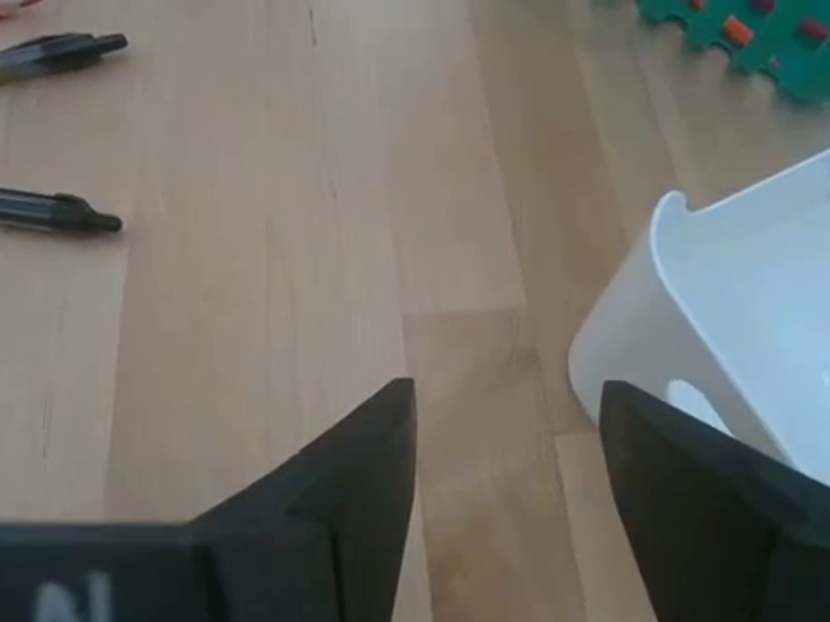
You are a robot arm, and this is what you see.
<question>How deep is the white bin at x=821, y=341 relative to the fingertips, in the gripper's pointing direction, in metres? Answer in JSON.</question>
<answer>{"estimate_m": 0.118}</answer>
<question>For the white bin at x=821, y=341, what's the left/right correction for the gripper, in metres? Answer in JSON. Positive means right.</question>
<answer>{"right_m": 0.140}</answer>
